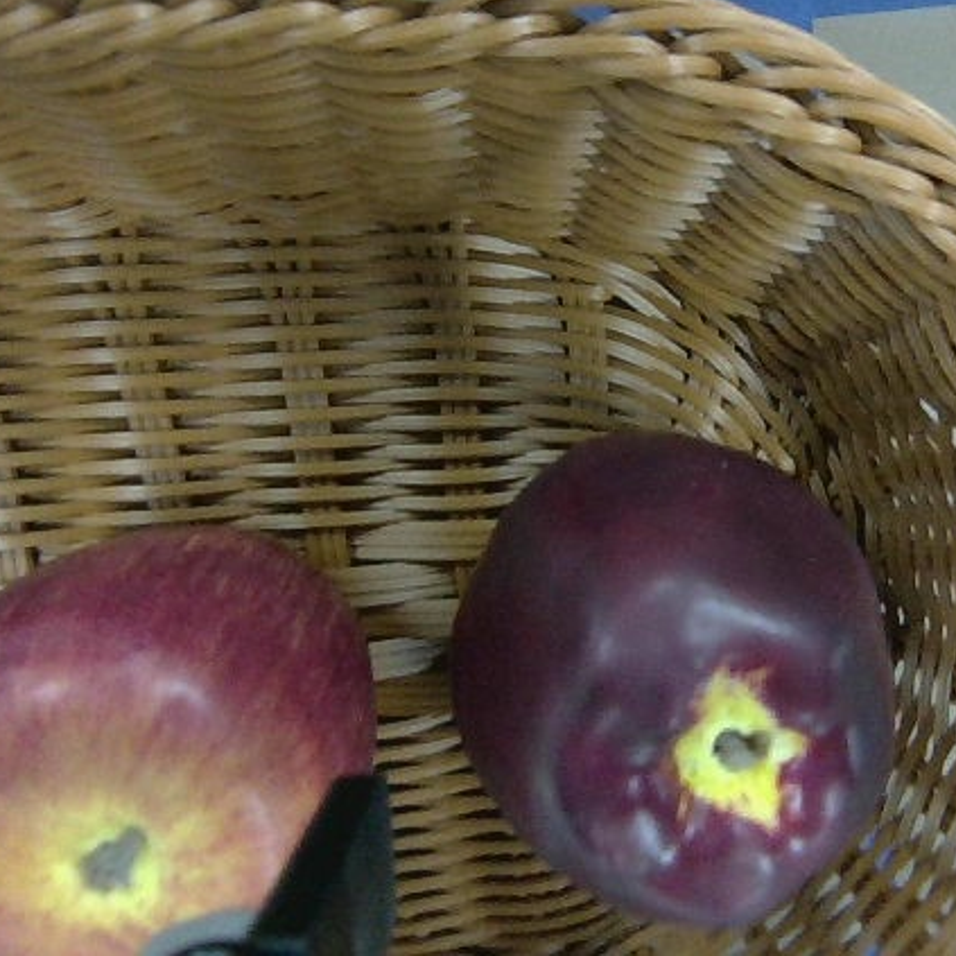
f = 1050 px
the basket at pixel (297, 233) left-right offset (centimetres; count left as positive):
8.1
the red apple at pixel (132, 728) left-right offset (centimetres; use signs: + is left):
8.6
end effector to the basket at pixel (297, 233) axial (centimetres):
6.9
